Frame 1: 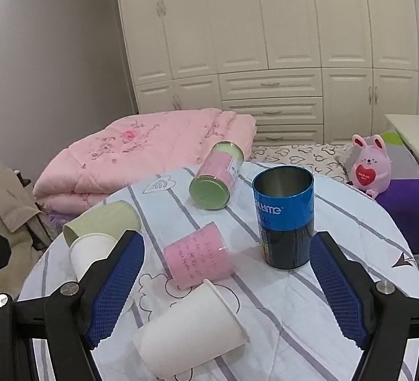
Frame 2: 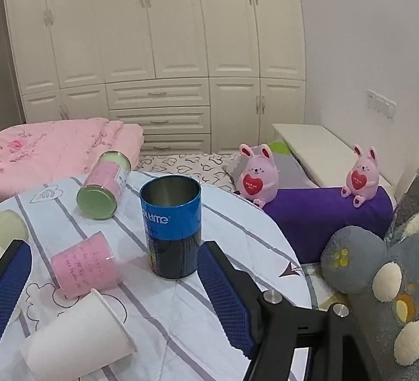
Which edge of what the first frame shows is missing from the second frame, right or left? left
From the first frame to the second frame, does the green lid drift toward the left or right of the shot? left
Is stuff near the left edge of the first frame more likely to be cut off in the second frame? yes
